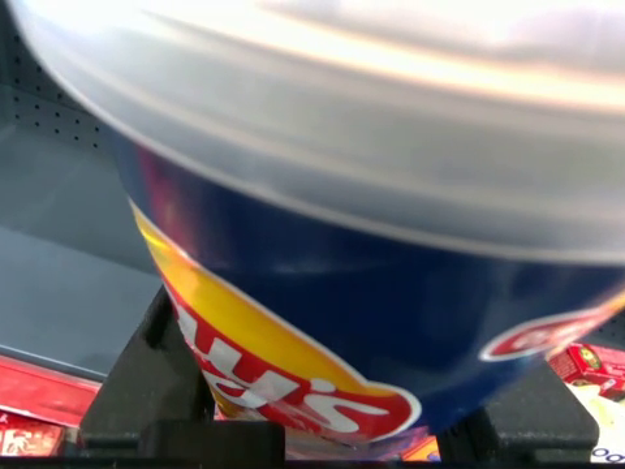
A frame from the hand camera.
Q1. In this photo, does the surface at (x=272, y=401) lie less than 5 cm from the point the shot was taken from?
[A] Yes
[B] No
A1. [B]

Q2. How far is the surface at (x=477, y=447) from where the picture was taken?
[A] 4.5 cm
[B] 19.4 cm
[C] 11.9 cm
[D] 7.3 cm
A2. [D]

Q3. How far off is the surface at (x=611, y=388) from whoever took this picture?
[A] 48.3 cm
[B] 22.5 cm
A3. [A]

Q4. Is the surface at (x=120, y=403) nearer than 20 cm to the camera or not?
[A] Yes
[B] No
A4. [A]

